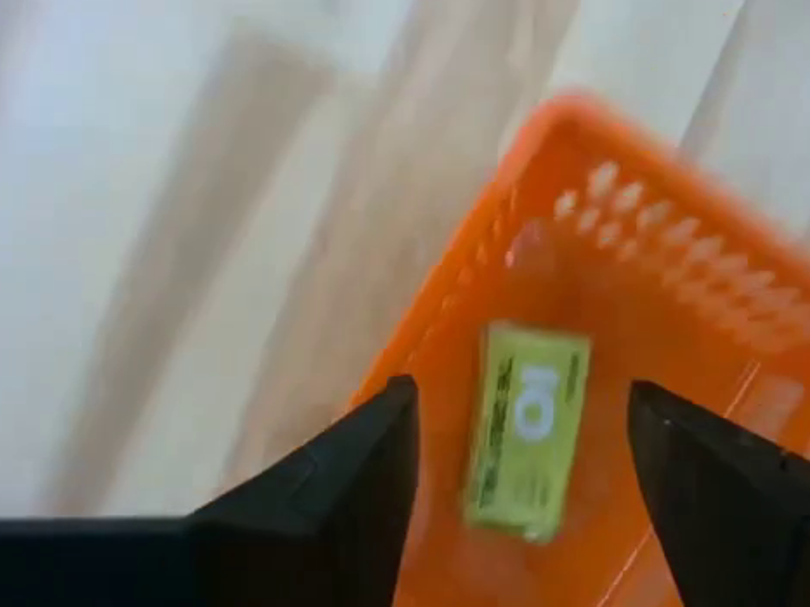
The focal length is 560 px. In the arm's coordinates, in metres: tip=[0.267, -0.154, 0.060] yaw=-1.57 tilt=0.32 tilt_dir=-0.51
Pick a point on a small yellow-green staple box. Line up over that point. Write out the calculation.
Small yellow-green staple box: at (533, 359)
Going straight down, the gripper lands at: (480, 357)
Error right in the picture: about 0.008 m
Error up in the picture: about 0.004 m
Picture right, in the arm's axes = (cos(yaw), sin(yaw)) = (cos(-1.57), sin(-1.57)) = (0.001, -1.000)
Picture up, in the arm's axes = (-sin(yaw), cos(yaw)) = (1.000, 0.001)
Move = error right * picture right + error up * picture up = 0.008 * (0.001, -1.000) + 0.004 * (1.000, 0.001) = (0.004, -0.008) m
New position = tip + move = (0.267, -0.154) + (0.004, -0.008) = (0.271, -0.162) m
Distance to move = sqrt(0.004^2 + (-0.008)^2) = 0.009 m
Lined up before the move (within 0.02 m)? 0.009 < 0.02, so yes
